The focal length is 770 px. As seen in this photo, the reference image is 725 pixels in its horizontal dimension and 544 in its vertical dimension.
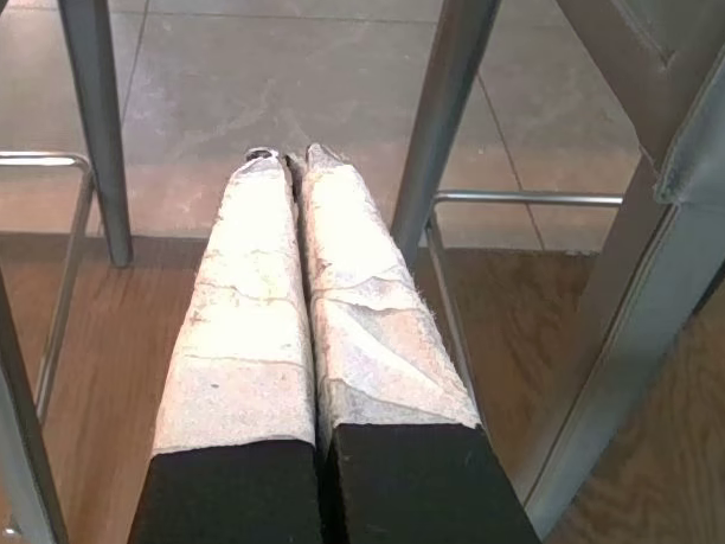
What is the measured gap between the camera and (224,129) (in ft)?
3.862

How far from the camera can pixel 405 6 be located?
1.505 metres

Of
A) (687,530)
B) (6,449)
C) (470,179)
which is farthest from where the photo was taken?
(470,179)

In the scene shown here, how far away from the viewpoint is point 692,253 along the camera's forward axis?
0.378 m

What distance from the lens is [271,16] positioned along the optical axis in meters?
1.424

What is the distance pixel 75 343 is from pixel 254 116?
19.79 inches

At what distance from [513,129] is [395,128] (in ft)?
0.619

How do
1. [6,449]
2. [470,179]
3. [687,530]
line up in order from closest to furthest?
[6,449] < [687,530] < [470,179]

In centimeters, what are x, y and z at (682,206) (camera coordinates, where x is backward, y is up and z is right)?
(-35.8, 2.9, 13.5)

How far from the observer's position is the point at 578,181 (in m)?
1.204

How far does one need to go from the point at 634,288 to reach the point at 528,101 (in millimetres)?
989

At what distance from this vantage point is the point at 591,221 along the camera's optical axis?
1.154 m

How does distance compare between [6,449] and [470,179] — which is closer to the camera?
[6,449]

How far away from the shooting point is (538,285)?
1048 mm

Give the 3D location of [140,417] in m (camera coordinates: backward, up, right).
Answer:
(-0.827, -0.160, -0.244)

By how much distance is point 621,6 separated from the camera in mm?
387

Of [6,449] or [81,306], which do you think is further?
[81,306]

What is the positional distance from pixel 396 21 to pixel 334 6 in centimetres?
12.5

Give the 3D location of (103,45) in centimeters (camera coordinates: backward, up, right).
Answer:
(-70.8, 22.0, -25.1)

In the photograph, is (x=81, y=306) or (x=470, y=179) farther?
(x=470, y=179)

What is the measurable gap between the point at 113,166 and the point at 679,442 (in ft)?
2.260

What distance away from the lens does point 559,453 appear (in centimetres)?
48.2

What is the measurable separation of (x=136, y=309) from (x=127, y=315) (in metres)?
0.014
